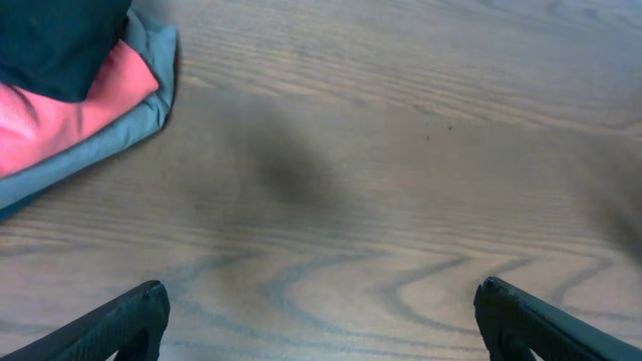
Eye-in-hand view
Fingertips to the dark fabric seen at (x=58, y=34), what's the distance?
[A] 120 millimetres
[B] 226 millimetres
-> B
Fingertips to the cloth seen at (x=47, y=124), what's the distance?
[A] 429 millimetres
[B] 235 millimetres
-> B
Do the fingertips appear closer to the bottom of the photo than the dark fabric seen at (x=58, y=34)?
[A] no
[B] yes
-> B
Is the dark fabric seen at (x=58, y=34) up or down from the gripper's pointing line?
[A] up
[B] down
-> A
